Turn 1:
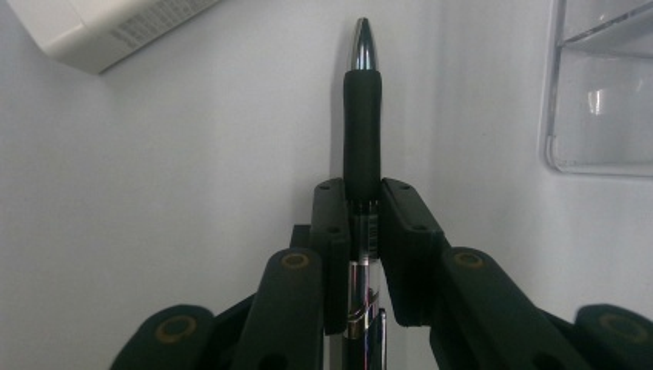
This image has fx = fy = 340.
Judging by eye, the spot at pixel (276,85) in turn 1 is 11 cm from the camera.
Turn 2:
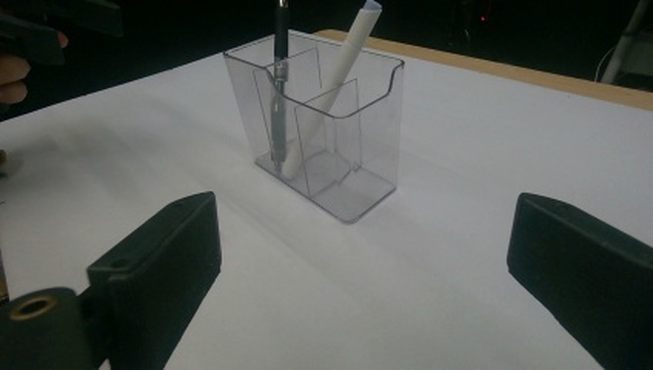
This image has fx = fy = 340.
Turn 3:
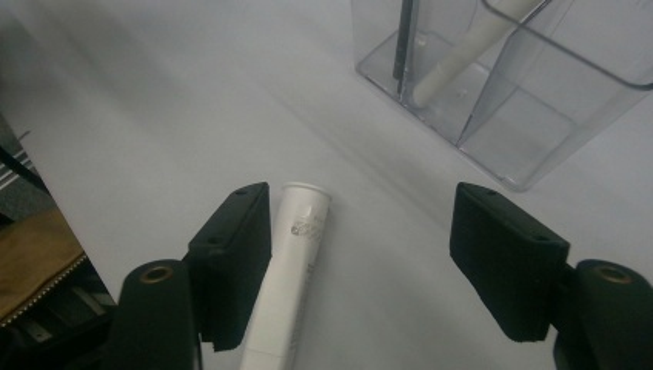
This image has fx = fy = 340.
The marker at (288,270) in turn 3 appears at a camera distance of 15 cm.
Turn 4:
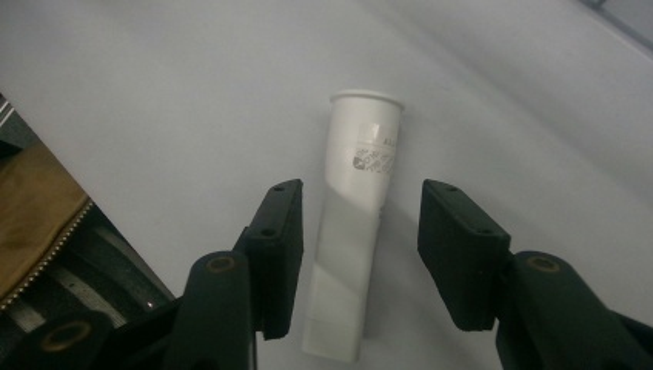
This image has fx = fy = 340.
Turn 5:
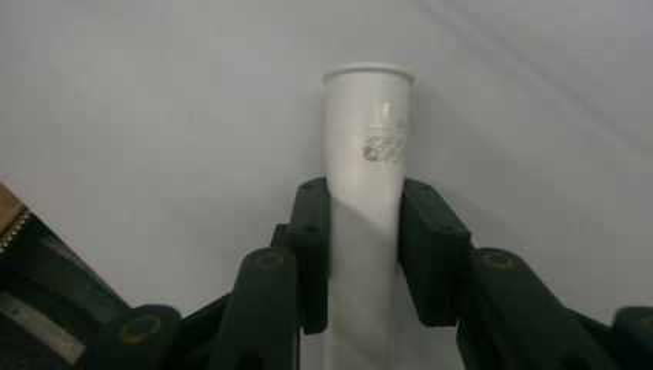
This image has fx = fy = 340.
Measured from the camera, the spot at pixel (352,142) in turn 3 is 20 cm away.
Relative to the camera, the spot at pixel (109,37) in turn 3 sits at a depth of 25 cm.
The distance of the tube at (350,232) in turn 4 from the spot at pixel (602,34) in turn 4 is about 12 cm.
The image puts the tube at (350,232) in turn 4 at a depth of 11 cm.
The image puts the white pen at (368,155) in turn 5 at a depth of 9 cm.
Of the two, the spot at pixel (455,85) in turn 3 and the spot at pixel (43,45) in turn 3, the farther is the spot at pixel (43,45) in turn 3.
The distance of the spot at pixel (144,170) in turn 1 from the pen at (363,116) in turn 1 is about 7 cm.
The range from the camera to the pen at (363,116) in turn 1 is 9 cm.
